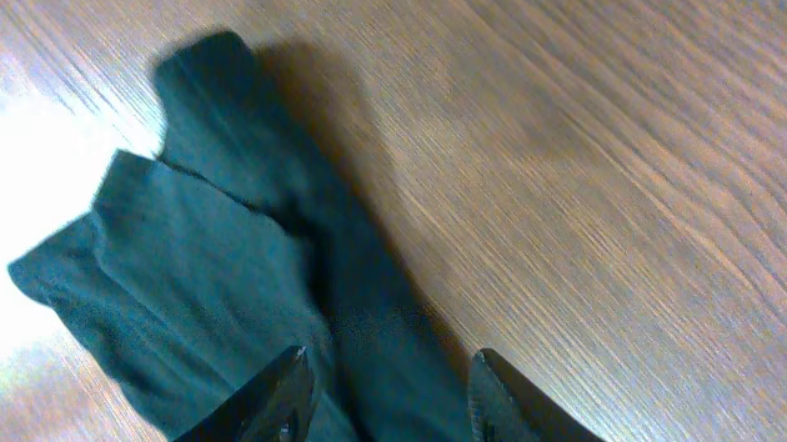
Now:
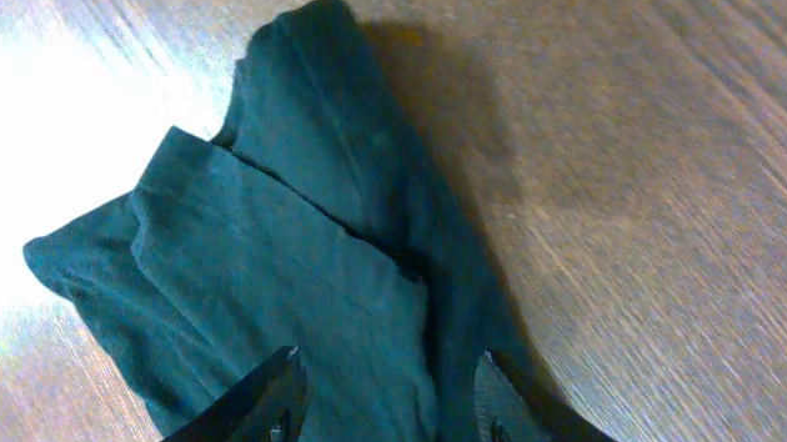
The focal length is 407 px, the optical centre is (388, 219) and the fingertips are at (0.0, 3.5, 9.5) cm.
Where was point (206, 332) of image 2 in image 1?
[160, 314]
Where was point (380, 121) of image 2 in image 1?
[266, 120]
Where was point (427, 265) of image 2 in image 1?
[314, 228]
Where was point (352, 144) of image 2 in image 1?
[244, 140]
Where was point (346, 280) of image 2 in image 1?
[255, 250]
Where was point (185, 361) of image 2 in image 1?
[146, 342]
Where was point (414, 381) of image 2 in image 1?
[310, 320]
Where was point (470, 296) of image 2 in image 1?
[356, 250]
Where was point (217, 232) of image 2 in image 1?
[160, 229]
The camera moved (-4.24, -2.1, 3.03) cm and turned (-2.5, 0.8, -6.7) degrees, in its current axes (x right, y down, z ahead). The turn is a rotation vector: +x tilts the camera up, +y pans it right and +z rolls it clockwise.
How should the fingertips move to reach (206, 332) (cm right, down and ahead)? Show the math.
In image 1: (160, 314)
Lens distortion: small
Corrected for the turn = (160, 314) rotated by (2.5, -0.8, 6.7) degrees = (146, 269)
Parallax in y = 269 - 332 = -63 px
Pixels from centre = 269 - 219 = 50 px
Depth = (focal length * move down - pixels from centre * move ahead) / parallax = (407 * (-2.1) - 50 * 3.03) / (-63) = (-854.7 - 151.5) / (-63) = -1006.2 / (-63) = 16.0 cm
Right of the camera = (x - centre x) * depth / focal length = (206 - 388) * 16.0 / 407 = -7.2 cm
Down from the camera = (y - centre y) * depth / focal length = (332 - 219) * 16.0 / 407 = 4.4 cm
From the fingertips = (right, down, depth) - fingertips = (-7.2, 4.4, 16.0) - (0.0, 3.5, 9.5) = (-7.2, 0.9, 6.5) cm
Would the fingertips close on that exact spot? no
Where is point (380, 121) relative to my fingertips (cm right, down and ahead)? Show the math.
In image 1: (266, 120)
Lens distortion: small
Corrected for the turn = (266, 120) rotated by (2.5, -0.8, 6.7) degrees = (272, 86)
Parallax in x = 272 - 380 = -108 px
Pixels from centre = 272 - 388 = -116 px
Depth = (focal length * move right - pixels from centre * move ahead) / parallax = (407 * (-4.24) - (-116) * 3.03) / (-108) = (-1725.68 - (-351.48)) / (-108) = -1374.2 / (-108) = 12.7 cm
Right of the camera = (x - centre x) * depth / focal length = (380 - 388) * 12.7 / 407 = -0.2 cm
Down from the camera = (y - centre y) * depth / focal length = (121 - 219) * 12.7 / 407 = -3.1 cm
From the fingertips = (right, down, depth) - fingertips = (-0.2, -3.1, 12.7) - (0.0, 3.5, 9.5) = (-0.2, -6.6, 3.2) cm
Would the fingertips close on that exact spot? no
